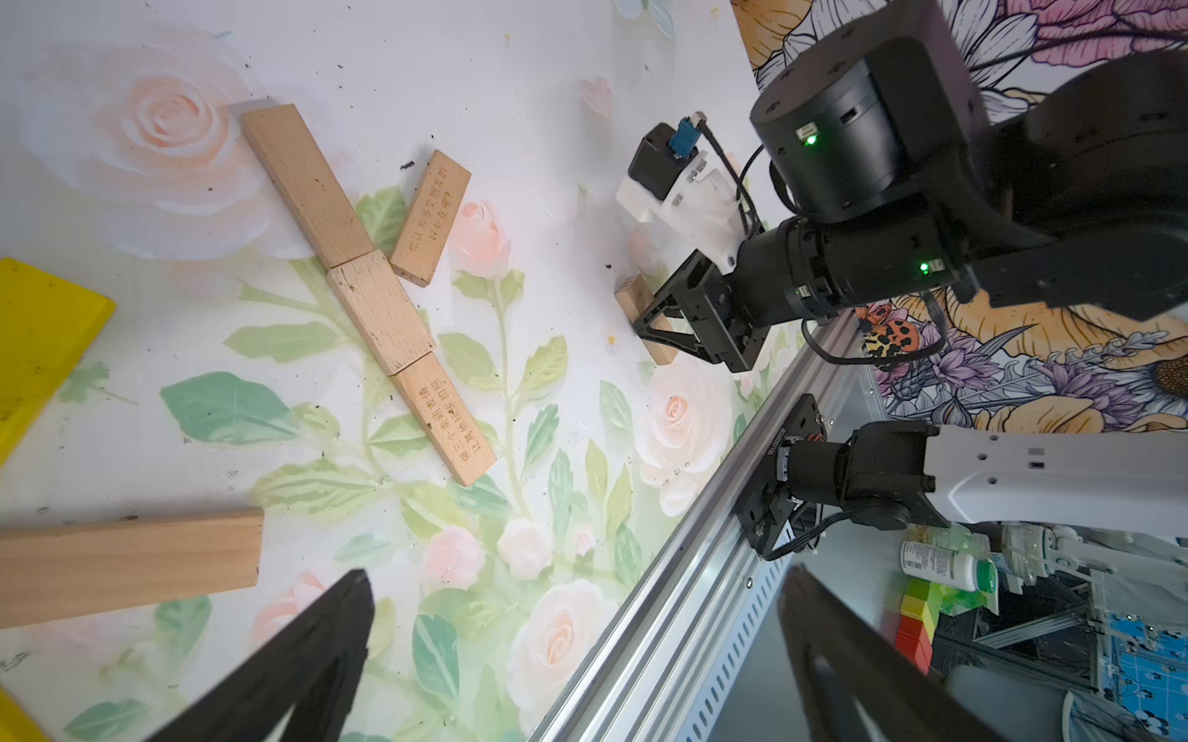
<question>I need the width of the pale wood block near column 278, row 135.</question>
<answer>0.026 m.</answer>
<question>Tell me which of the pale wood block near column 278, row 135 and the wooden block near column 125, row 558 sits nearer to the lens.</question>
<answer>The wooden block.</answer>
